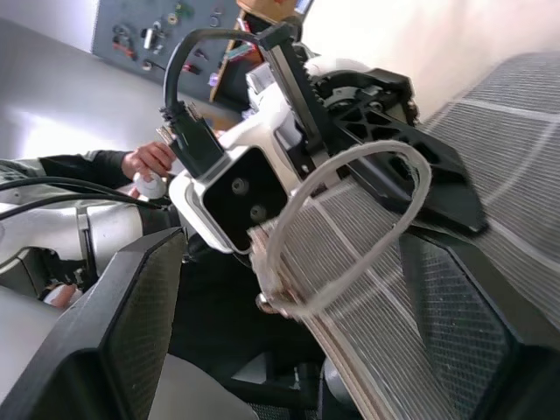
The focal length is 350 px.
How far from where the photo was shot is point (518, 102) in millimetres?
122

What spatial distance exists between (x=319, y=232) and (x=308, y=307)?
27 mm

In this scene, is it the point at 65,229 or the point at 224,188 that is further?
the point at 65,229

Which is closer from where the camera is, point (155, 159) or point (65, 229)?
point (65, 229)

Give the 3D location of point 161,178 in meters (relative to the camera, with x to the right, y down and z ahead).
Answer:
(-0.258, -0.073, 0.780)

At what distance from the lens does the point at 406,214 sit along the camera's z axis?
9.9 cm

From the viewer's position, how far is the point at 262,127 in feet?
0.58

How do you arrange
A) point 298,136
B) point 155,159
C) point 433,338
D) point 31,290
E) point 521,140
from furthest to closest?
point 155,159
point 31,290
point 298,136
point 521,140
point 433,338

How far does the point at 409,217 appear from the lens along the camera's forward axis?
98mm

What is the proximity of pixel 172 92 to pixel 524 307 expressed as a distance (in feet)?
0.48

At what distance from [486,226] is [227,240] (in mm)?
110

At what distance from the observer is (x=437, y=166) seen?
0.10 meters

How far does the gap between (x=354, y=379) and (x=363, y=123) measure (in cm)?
9.5

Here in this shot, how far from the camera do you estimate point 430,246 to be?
0.08 m

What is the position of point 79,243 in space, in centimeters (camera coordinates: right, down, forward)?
(-16.8, 2.9, 29.3)

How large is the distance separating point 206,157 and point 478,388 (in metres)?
0.14

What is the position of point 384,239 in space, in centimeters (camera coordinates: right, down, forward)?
(3.2, 0.8, 10.1)

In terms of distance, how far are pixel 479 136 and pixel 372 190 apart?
46 millimetres

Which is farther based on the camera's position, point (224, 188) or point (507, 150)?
point (224, 188)

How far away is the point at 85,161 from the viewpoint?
92.5cm

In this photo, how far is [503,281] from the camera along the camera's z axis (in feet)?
0.22

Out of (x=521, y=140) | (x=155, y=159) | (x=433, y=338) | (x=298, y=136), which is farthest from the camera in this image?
(x=155, y=159)

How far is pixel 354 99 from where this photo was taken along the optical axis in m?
0.16
